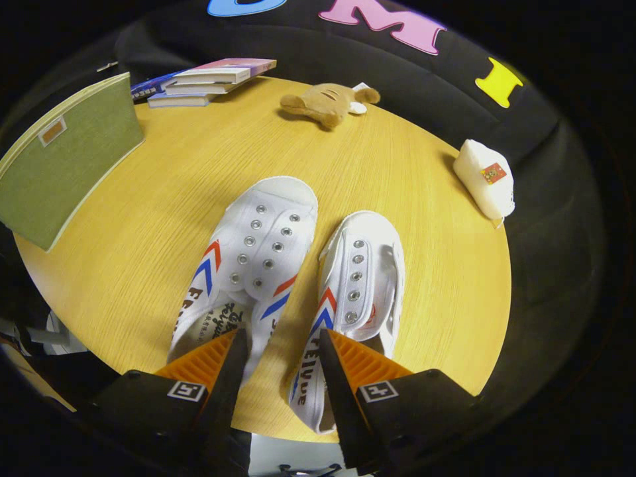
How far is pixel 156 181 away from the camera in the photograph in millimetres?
221

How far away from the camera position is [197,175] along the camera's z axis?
0.780ft

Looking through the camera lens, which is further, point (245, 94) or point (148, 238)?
point (245, 94)

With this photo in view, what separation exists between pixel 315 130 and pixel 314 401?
414 millimetres

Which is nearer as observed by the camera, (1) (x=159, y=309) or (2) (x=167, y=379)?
(2) (x=167, y=379)

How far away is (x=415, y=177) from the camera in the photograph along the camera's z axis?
33.9 centimetres

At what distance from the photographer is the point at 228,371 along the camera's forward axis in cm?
8.4

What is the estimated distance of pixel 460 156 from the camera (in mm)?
356

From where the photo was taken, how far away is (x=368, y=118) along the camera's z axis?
416mm

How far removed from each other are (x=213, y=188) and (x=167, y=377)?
0.763ft

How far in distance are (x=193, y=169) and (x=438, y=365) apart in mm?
428

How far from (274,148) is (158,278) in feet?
0.82

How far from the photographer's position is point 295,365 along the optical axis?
0.17m

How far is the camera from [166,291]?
169 mm

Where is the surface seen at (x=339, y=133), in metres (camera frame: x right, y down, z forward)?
(0.045, -0.216, 0.349)

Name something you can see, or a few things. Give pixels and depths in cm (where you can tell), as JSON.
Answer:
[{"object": "brown plush toy", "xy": [329, 103], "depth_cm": 31.5}, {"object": "round wooden table", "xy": [138, 218], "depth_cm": 19.3}, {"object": "green storage box", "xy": [65, 158]}, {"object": "white pouch", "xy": [485, 178]}]

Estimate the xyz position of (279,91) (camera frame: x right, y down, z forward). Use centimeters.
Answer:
(-7.5, -41.3, 40.7)

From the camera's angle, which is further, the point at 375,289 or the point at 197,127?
the point at 197,127
